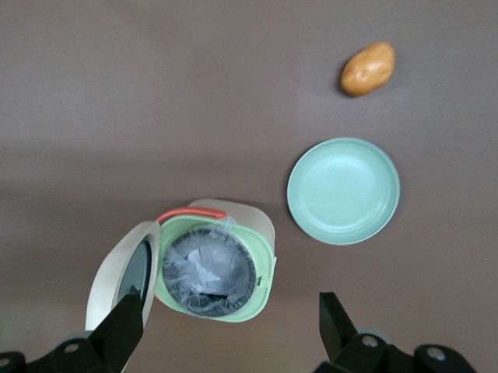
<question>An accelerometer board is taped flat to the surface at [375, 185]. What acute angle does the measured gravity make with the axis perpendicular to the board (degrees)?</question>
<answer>14°</answer>
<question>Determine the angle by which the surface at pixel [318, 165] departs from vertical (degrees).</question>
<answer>81°</answer>
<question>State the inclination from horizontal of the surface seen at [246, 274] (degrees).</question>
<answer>6°</answer>
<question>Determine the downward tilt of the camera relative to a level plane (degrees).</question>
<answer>77°</answer>
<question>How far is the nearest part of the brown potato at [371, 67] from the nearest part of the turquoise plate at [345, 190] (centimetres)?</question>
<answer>7 centimeters</answer>
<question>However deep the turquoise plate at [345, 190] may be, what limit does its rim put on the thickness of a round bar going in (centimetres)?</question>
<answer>19 centimeters</answer>
